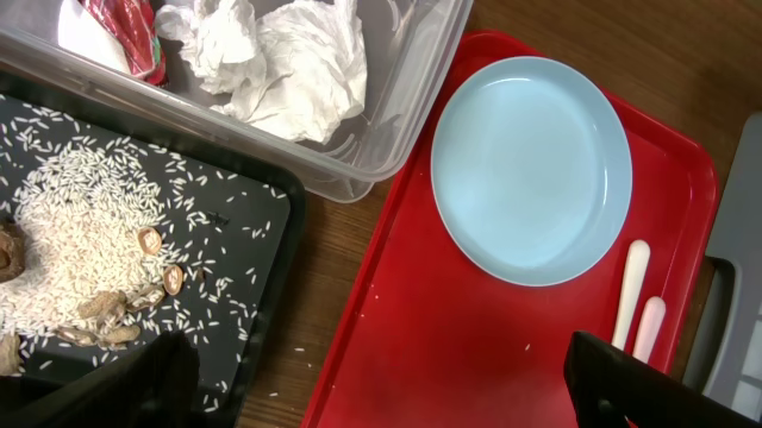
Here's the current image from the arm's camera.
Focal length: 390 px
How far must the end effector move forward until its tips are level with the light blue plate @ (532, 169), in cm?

24.1cm.

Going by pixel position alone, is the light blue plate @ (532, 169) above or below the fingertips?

Above.

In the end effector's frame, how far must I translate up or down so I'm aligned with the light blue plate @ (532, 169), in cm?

3.7cm down.

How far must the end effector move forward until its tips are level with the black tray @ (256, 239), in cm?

16.8cm.

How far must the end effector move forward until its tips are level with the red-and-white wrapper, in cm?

20.1cm.

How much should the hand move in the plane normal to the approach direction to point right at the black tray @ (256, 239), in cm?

8.8cm left, 6.4cm down.

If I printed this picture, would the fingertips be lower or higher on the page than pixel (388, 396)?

Higher.

